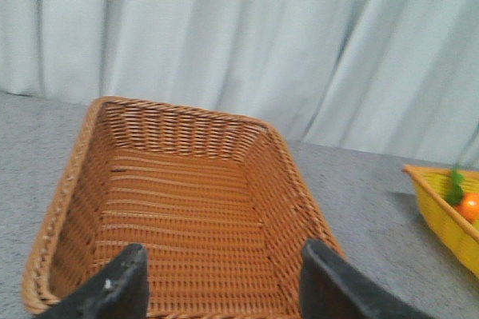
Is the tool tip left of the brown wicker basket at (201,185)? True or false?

false

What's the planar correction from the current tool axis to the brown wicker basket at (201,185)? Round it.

You'd move 2 cm left and 11 cm down.

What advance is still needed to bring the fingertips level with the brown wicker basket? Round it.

About 35 cm, forward only.

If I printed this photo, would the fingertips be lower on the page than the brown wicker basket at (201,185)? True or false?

True.

